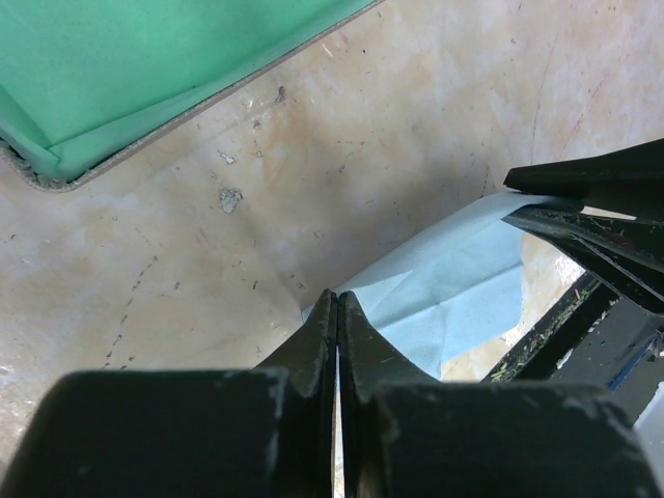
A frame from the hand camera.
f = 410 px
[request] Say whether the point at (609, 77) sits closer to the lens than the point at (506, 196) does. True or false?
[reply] False
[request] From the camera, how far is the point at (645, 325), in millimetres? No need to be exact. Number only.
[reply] 314
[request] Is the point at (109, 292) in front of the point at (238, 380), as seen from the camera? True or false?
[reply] False
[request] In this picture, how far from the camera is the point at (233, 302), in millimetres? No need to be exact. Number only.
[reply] 155
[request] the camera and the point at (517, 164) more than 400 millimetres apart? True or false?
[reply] False
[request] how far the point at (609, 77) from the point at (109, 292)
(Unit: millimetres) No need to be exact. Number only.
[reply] 294
